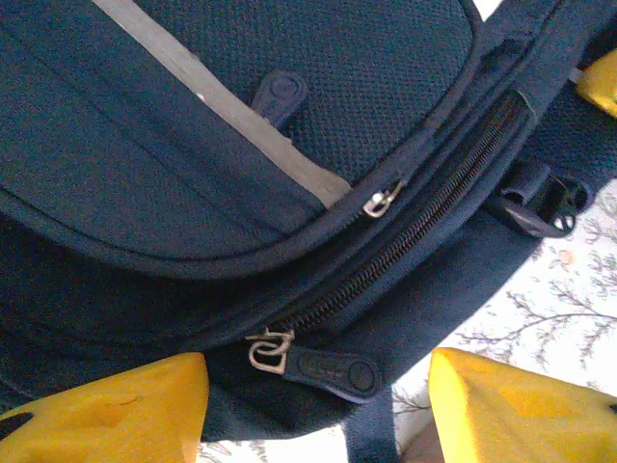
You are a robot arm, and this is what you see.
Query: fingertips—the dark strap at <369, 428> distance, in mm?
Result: 94 mm
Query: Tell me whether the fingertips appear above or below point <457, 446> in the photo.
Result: above
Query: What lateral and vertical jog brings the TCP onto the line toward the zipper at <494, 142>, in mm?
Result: 68 mm right, 40 mm up
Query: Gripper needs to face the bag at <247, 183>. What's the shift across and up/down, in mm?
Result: 20 mm left, 37 mm up
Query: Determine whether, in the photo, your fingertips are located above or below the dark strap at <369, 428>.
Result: above
